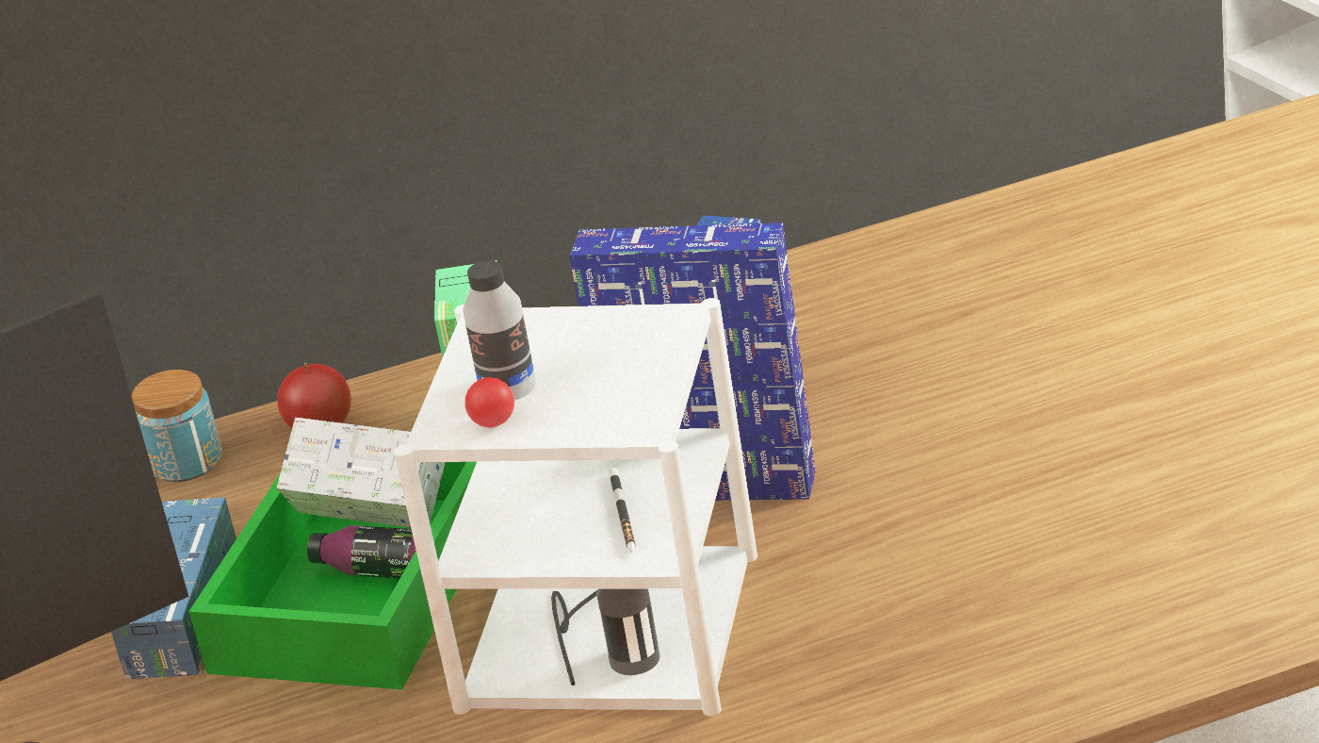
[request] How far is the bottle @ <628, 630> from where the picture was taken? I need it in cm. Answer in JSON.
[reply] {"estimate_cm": 251}
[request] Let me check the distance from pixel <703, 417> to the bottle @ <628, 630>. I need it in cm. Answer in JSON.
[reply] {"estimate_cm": 29}
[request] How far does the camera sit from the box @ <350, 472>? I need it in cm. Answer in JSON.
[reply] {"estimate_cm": 268}
